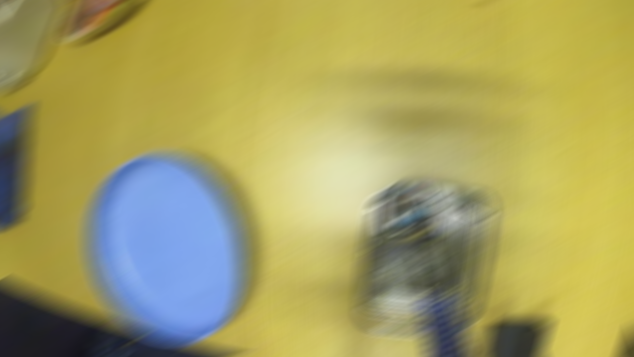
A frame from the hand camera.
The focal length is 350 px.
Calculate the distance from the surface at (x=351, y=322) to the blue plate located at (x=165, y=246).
~8.8 in

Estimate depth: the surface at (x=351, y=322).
~12.4 in

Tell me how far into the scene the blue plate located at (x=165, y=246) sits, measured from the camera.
~14.2 in

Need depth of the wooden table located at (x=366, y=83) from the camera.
~12.6 in

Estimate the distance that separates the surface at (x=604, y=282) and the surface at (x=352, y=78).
~13.6 in

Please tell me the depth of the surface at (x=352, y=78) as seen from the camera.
~12.7 in

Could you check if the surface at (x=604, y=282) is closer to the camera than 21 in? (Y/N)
Y

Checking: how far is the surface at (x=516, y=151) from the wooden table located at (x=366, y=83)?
~6.1 in

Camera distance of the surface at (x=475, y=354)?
~11.1 in

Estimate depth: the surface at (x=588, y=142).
~10.4 in

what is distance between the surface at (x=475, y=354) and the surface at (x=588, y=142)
~10.8 in

